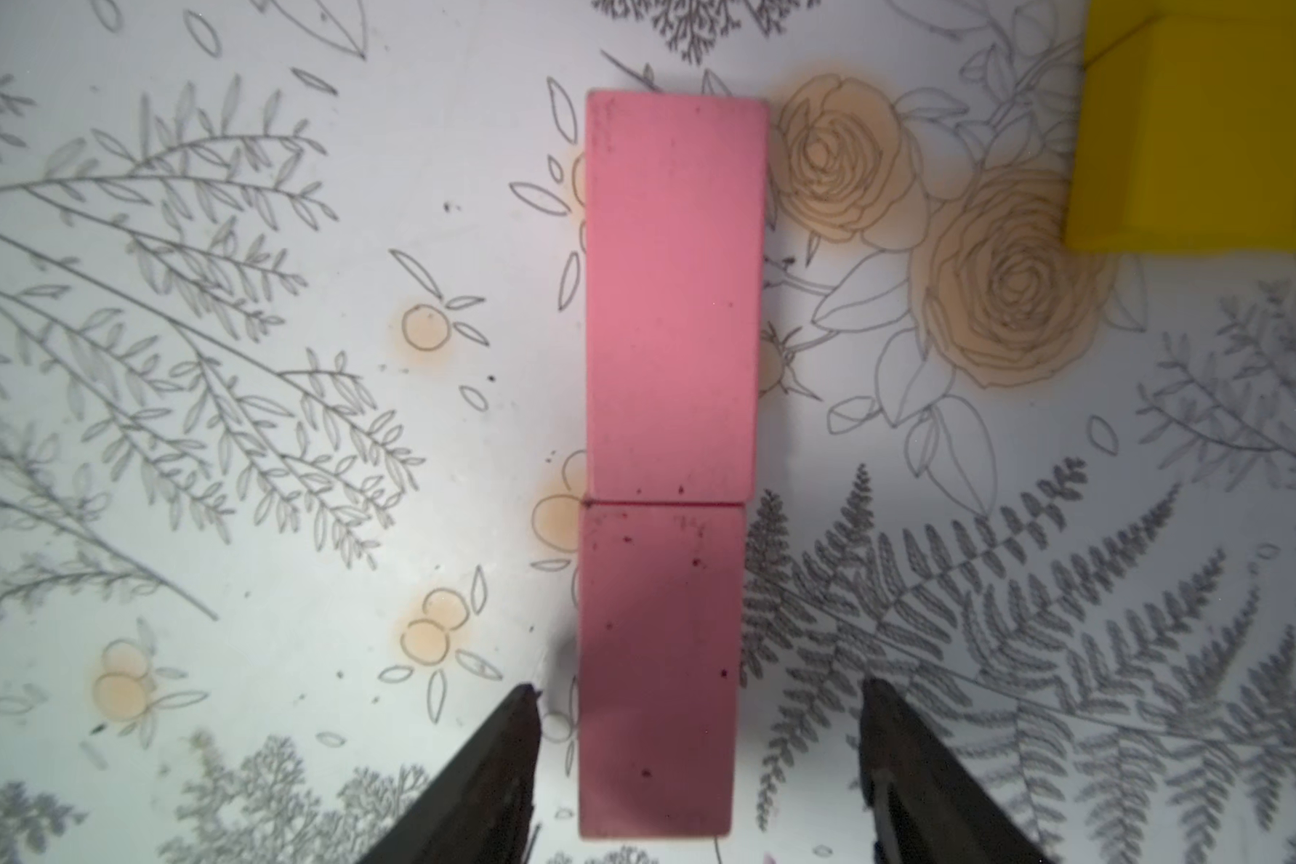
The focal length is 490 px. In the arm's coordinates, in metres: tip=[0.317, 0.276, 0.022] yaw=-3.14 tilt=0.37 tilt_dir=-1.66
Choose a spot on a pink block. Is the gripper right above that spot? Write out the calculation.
Pink block: at (676, 150)
Where the gripper would land: (698, 710)
Error right in the picture ≈ -0.005 m
Error up in the picture ≈ 0.093 m
Picture right, in the arm's axes = (cos(yaw), sin(yaw)) = (cos(-3.14), sin(-3.14)) = (-1.000, -0.002)
Picture up, in the arm's axes = (-sin(yaw), cos(yaw)) = (0.002, -1.000)
Move = error right · picture right + error up · picture up = -0.005 · (-1.000, -0.002) + 0.093 · (0.002, -1.000) = (0.005, -0.093) m
Goal = tip + move = (0.317, 0.276) + (0.005, -0.093) = (0.322, 0.183) m
Length of the move = √(0.005² + (-0.093)²) = 0.093 m
Lined up (within 0.02 m)? 0.093 ≥ 0.02, so no
